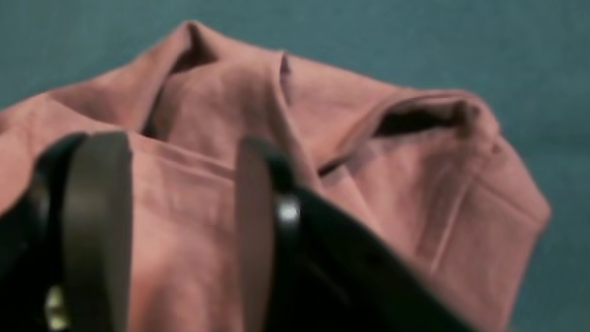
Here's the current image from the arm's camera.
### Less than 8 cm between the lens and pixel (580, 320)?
no

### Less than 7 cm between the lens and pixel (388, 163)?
no

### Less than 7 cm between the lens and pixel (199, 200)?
no

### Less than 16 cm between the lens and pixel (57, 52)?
no

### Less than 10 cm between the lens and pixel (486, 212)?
no

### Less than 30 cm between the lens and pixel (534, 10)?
yes

